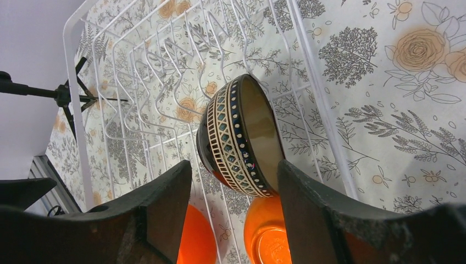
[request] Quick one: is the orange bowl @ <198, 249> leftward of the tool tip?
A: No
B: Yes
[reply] B
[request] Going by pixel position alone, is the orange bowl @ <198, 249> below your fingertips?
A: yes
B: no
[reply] A
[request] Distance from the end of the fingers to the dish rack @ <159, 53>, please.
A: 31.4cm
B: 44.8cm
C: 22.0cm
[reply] A
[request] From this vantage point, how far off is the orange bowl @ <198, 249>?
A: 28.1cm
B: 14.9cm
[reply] A
